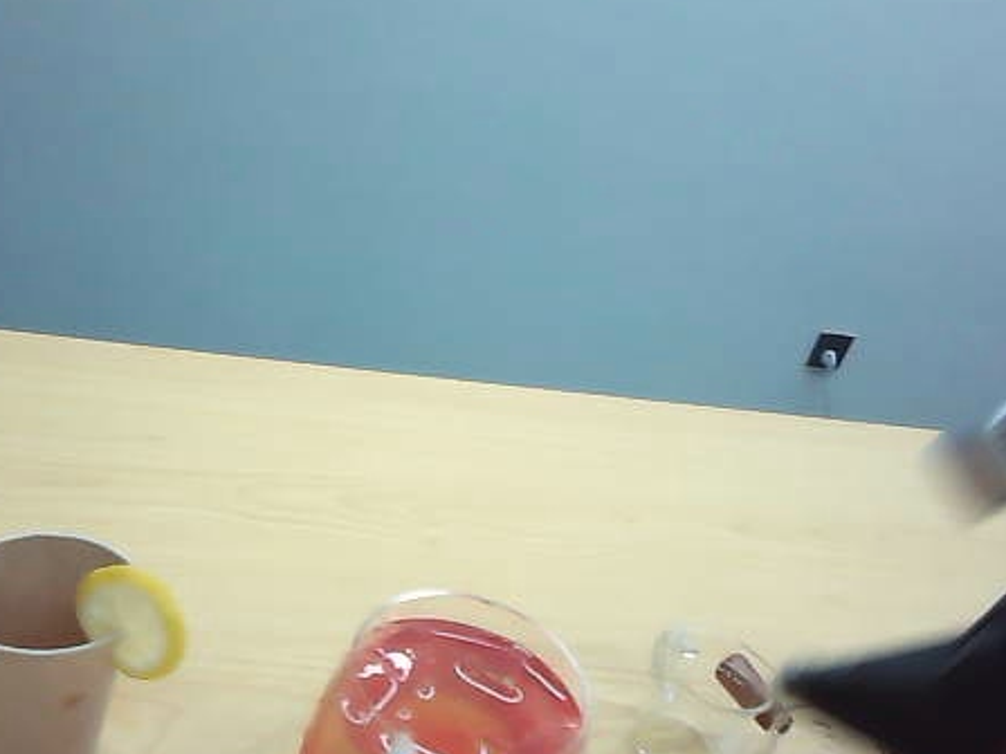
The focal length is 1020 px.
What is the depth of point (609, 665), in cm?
59.5
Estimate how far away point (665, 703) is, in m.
0.576
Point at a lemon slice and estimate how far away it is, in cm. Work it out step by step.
Pixel: (126, 607)
Edge pixels: (92, 573), (176, 663)
Span in the image = sqrt((176 - 92)^2 + (663 - 573)^2) = 123 px
Physical span ≈ 4.7 cm
Depth = focal length * physical span / span in the image = 1020 * 4.7 / 123 = 39.0 cm
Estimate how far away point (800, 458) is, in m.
0.893
